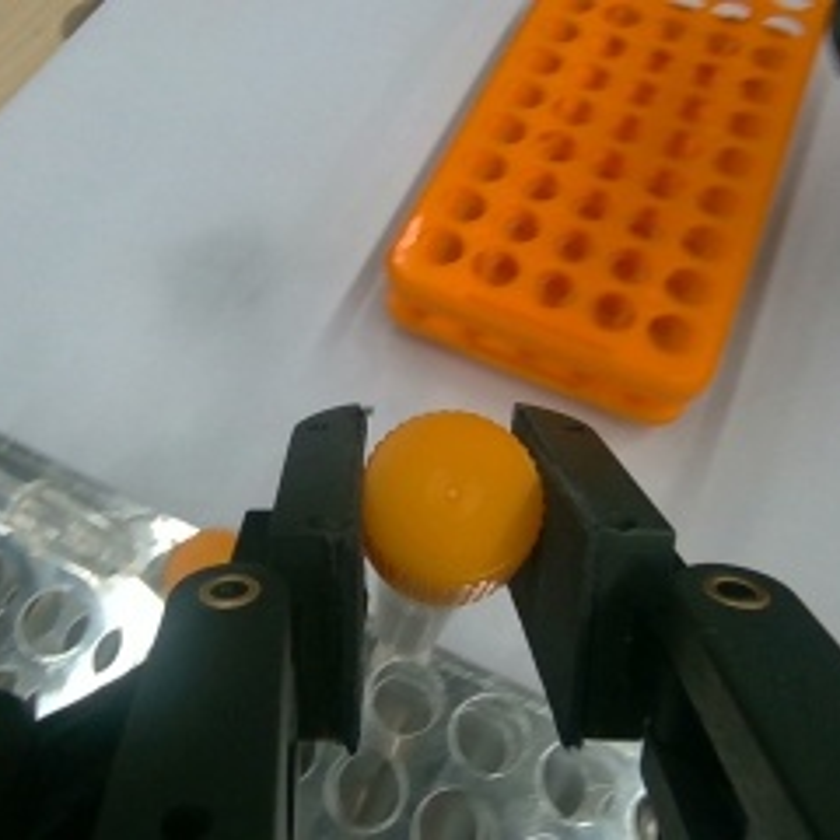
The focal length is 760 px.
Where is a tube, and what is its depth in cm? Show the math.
Pixel: (449, 509)
Endpoints: (453, 414), (453, 610)
Size in pixels = 610 - 414 = 196 px
Real size ~ 2.3 cm
Depth = focal length * real size / size in pixels = 760 * 2.3 / 196 = 8.9 cm
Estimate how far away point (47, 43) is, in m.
0.444
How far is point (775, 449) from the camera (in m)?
0.302
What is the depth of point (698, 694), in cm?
6.4
